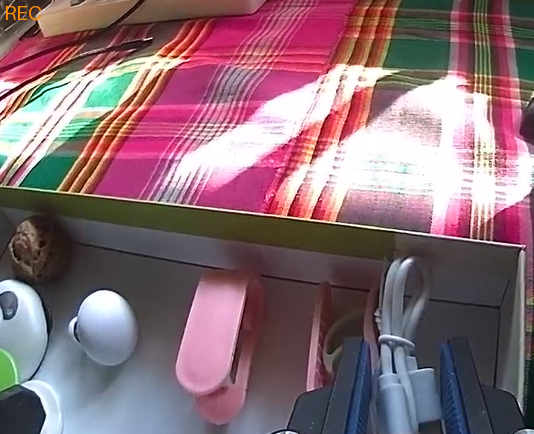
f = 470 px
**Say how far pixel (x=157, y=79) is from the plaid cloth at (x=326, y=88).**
11.4 cm.

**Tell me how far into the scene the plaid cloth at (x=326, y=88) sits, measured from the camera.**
23.9 cm.

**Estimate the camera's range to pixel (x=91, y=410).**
15.6 cm.

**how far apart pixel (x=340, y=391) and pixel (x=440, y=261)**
5.5 cm.

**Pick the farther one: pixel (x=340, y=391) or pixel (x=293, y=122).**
Pixel (x=293, y=122).

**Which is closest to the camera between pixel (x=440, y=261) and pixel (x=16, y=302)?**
Pixel (x=440, y=261).

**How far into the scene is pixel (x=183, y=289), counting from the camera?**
17.7 cm.

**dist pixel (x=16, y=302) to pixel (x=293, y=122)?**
15.1 cm.

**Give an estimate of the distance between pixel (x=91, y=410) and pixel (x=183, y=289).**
5.9 cm.

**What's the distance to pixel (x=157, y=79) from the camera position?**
28.6 cm.

